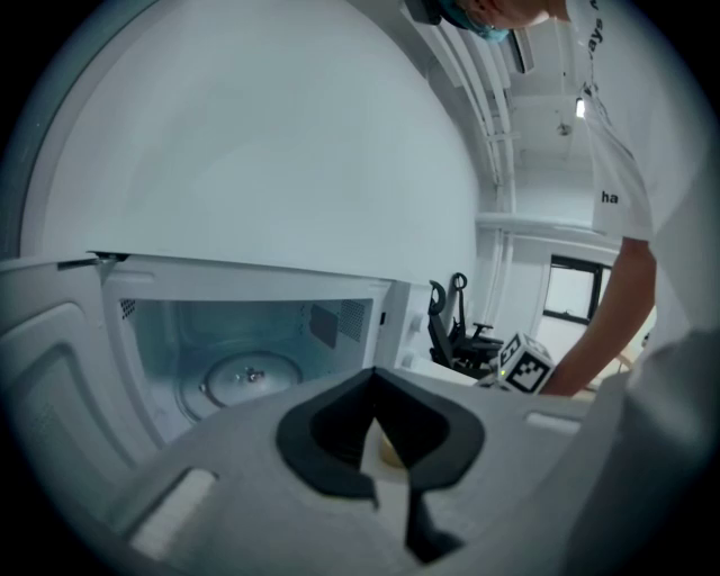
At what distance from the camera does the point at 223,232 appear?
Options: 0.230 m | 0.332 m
0.332 m
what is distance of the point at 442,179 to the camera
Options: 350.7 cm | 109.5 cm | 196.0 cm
109.5 cm
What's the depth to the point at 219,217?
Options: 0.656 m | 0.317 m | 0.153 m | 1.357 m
0.317 m
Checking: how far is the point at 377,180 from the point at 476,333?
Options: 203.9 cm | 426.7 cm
203.9 cm
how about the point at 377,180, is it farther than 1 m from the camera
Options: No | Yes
No
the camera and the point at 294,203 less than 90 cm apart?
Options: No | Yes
Yes
